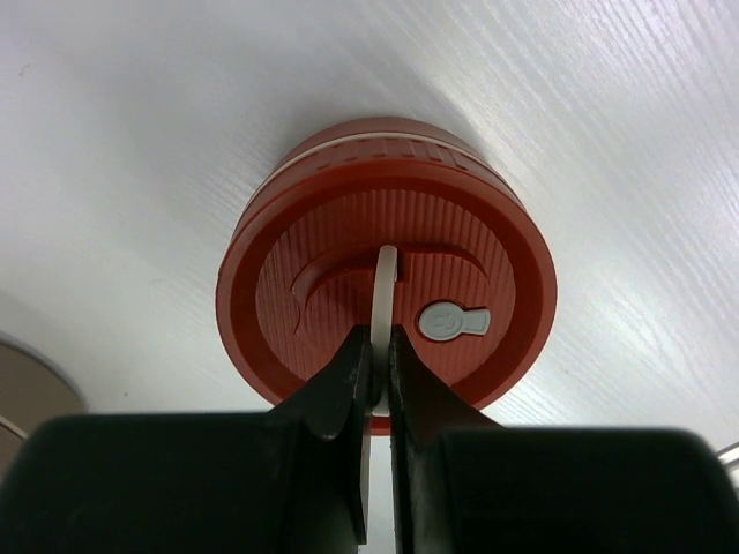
Prompt: how far away is the spot at (199, 30) from the camera in this shot
(Unit: cm) Just the number.
Response: 16.1

Prompt: If I'm looking through this camera, how far away is the spot at (576, 188)? (Unit: cm) Just the number.
Response: 19.4

Prompt: is the spot at (504, 247) nearer to camera compared to the spot at (603, 376)
Response: yes

Prompt: Give the depth of the spot at (46, 357) relative to the camera. (Unit: cm) Just the number.
Response: 24.5

Prompt: What's the depth to the spot at (322, 79)? (Unit: cm) Just the number.
Response: 17.0

Prompt: The spot at (96, 364) is how far from the camera? (Unit: cm) Just the number.
Response: 24.8

Prompt: How much is the distance from the spot at (603, 376) to the spot at (504, 247)? (Unit: cm) Just the number.
Response: 15.7

